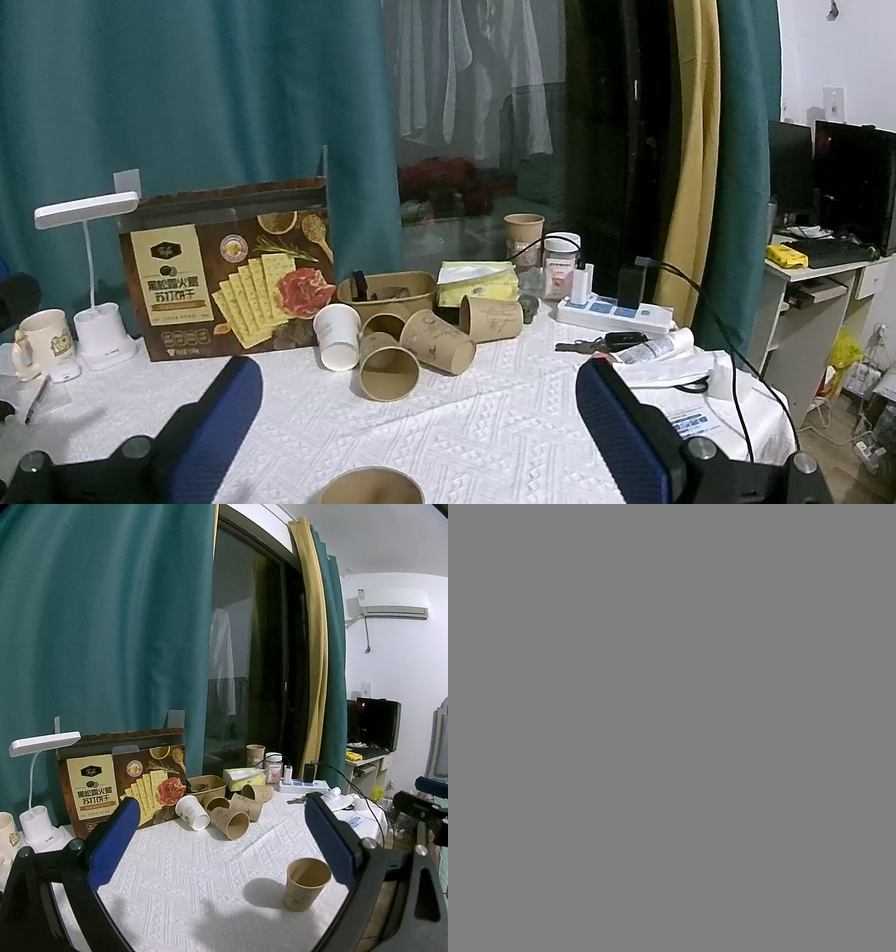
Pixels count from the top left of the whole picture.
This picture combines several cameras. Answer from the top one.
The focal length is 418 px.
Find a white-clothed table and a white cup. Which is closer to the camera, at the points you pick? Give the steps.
White-clothed table: pixel (510, 439), depth ≈ 40.9 cm
White cup: pixel (334, 330), depth ≈ 57.0 cm
Depths: 40.9 < 57.0
Closer to the camera: white-clothed table
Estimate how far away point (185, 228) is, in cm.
53.7
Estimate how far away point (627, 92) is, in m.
1.029
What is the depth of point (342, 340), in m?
0.557
